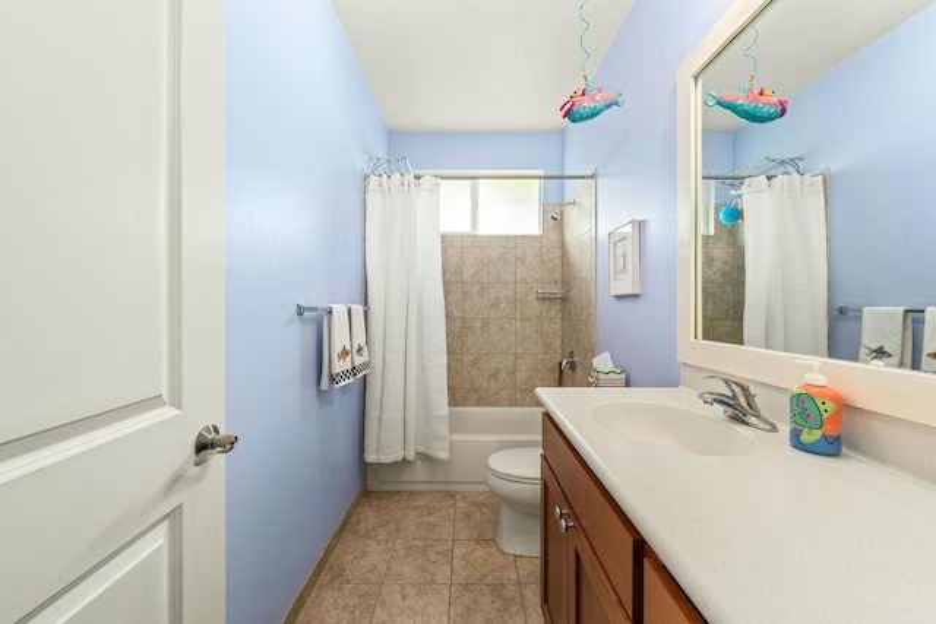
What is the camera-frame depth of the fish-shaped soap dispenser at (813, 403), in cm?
71.0
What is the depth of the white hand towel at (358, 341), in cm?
179.9
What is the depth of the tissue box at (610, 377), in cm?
162.7
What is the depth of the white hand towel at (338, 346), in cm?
159.5
